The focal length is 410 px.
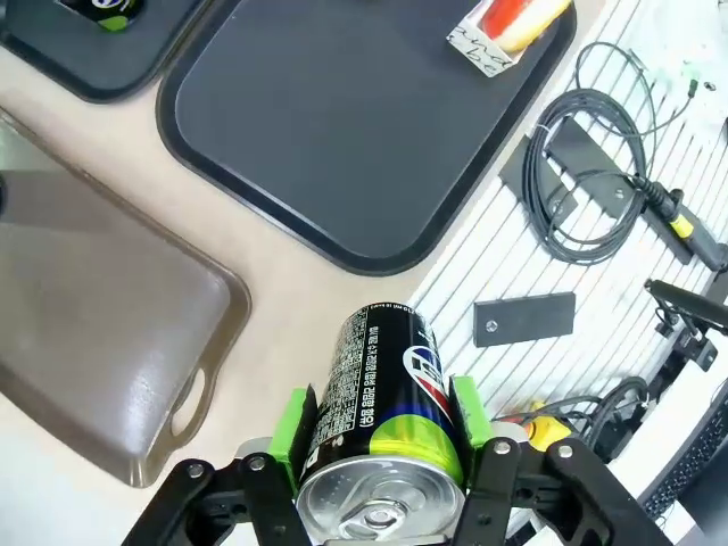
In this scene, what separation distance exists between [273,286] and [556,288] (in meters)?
0.40

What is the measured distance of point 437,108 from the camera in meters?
0.32

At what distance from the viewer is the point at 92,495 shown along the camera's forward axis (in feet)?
1.30

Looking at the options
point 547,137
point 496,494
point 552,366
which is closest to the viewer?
point 496,494

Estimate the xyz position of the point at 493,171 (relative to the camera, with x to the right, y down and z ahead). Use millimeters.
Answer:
(105, -107, 335)

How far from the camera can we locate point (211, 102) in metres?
0.29

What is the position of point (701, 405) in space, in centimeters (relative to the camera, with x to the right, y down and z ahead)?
(65.4, 22.1, 60.9)

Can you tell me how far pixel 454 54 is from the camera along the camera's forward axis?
303mm

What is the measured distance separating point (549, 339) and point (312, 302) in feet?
1.27

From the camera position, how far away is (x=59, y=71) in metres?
0.26

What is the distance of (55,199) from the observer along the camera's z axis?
11.52 inches

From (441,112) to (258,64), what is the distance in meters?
0.16

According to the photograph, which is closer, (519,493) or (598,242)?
(519,493)

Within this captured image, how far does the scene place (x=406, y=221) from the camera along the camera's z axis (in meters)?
0.34

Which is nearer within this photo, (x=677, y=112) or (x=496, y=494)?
(x=496, y=494)

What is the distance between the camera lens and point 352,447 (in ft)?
0.32

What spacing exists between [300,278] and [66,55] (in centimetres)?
31.7

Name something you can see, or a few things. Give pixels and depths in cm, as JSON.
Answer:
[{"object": "can", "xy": [385, 391], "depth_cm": 11.7}]
